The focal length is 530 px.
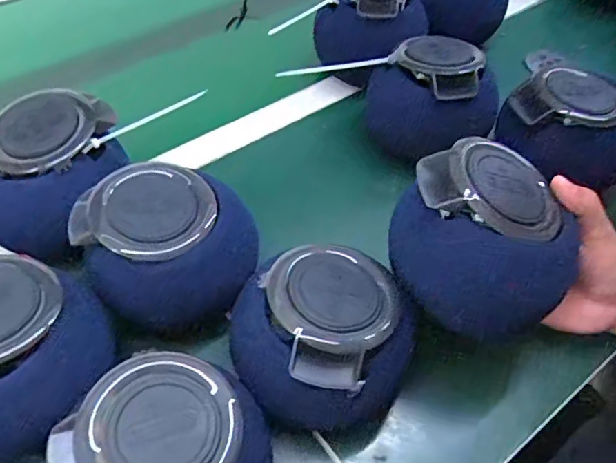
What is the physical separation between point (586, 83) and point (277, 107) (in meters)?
0.356

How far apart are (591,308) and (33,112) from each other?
0.486 metres

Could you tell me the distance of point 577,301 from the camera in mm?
417

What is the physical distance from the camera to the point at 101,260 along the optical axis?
43.0cm

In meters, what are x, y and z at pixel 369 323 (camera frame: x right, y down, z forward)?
(0.040, 0.060, 0.351)

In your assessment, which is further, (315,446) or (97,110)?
(97,110)

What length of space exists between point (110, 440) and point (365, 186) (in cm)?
38.5

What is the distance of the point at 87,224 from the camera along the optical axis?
0.390m

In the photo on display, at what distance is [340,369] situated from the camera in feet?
1.110

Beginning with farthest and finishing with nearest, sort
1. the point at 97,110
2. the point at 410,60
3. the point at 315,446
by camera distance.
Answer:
the point at 410,60
the point at 97,110
the point at 315,446

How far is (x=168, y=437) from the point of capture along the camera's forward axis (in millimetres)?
309

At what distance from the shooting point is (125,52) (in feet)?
2.888

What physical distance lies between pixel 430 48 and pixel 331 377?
35.2cm

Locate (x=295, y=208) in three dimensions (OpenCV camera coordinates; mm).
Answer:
(-14, -26, 604)

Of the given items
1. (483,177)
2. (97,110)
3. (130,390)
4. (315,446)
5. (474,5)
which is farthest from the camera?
(474,5)

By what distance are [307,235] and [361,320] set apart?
0.266m

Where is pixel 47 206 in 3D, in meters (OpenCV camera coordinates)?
(-0.212, -0.021, 0.442)

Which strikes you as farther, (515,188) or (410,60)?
(410,60)

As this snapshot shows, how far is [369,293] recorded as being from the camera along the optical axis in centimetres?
36.7

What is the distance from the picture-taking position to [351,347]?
339 millimetres

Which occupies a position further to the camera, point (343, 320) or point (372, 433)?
point (372, 433)

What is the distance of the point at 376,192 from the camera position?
60.0 centimetres
